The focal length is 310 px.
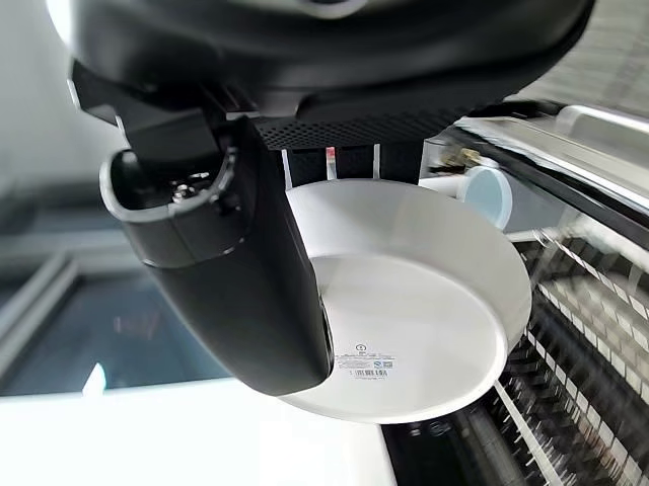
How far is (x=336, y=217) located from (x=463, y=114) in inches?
2.14

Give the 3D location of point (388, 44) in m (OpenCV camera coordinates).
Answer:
(0.010, -0.030, 0.044)

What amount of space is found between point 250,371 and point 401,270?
0.188 feet

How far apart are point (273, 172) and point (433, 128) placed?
0.138 feet

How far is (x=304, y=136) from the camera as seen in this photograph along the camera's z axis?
0.085m

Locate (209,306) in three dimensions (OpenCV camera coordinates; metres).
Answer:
(-0.023, 0.011, 0.062)

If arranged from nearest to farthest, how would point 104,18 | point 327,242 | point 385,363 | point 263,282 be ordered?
1. point 104,18
2. point 263,282
3. point 327,242
4. point 385,363

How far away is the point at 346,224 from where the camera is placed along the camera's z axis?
106 mm

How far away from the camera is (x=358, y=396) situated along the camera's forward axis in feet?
0.573

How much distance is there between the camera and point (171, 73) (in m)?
0.044

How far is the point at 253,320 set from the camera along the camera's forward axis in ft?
0.215

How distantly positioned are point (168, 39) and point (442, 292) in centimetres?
10.5

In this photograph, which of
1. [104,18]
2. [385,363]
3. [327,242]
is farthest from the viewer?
[385,363]

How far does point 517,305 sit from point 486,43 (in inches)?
4.69

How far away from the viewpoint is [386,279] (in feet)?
0.354

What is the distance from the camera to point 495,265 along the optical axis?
0.124 metres

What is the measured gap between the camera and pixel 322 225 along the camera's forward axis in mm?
108

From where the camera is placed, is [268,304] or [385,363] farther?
[385,363]

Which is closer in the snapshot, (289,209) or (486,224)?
(289,209)

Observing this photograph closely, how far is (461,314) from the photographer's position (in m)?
0.118

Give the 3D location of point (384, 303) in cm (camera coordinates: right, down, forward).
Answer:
(2.4, 2.0, 11.9)

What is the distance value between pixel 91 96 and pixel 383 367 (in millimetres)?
148

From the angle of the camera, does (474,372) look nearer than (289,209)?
No
